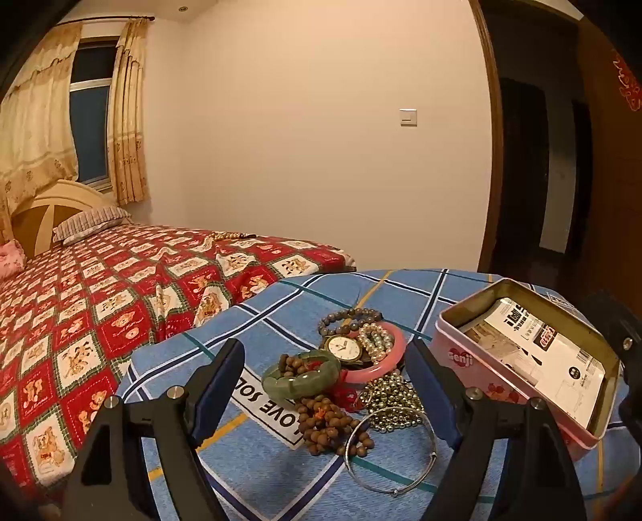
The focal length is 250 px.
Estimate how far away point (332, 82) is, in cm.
106.8
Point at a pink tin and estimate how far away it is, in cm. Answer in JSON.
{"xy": [502, 384], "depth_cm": 13.8}
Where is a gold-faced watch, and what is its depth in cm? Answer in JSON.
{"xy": [342, 347], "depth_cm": 21.9}
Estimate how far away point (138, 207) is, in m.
1.62
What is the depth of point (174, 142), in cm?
167.0
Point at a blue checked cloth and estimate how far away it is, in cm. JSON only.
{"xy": [257, 472], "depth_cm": 11.8}
